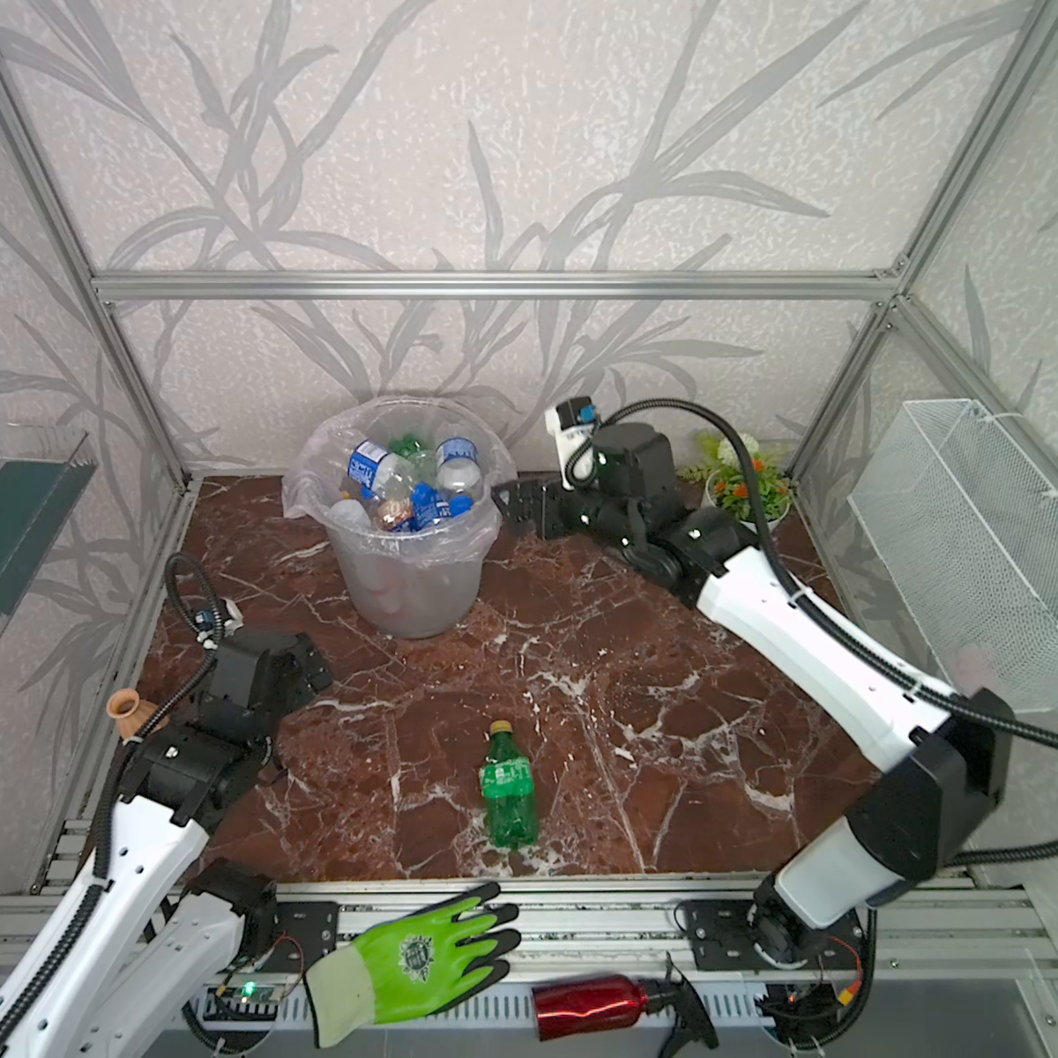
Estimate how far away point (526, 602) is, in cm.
105.2
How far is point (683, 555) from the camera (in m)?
0.543
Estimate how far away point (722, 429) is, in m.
0.627
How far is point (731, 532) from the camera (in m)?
0.558
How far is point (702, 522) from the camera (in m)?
0.569
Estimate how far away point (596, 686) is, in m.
0.956
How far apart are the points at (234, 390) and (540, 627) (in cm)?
66.2
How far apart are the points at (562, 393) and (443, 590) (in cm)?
43.5
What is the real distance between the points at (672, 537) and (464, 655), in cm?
50.3
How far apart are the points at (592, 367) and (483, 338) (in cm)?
19.5
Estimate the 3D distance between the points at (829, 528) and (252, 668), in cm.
107.9
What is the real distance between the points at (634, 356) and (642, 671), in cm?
51.6
